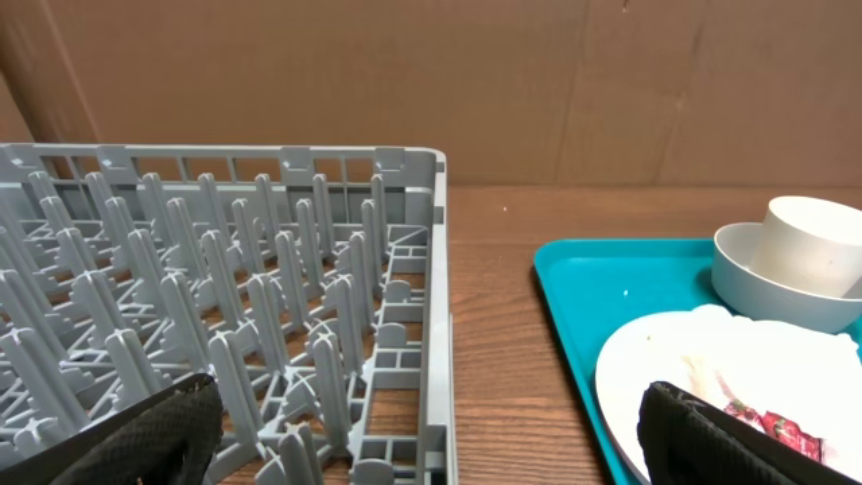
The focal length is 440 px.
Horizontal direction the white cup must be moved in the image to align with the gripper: left.
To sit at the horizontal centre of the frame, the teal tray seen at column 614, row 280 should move left.
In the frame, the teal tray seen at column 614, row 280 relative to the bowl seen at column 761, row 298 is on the left.
